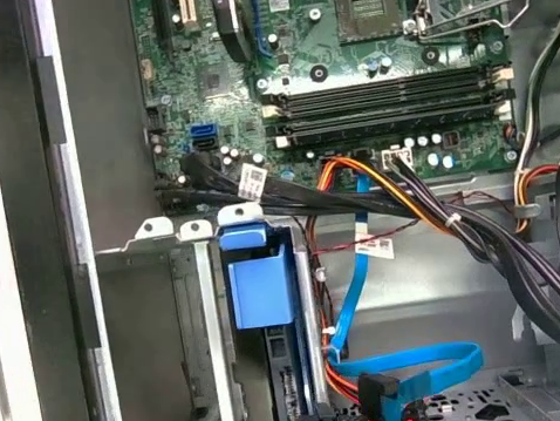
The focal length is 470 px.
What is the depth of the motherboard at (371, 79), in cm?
30.7
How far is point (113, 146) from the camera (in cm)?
24.7
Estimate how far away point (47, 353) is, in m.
0.167
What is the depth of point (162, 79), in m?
0.315
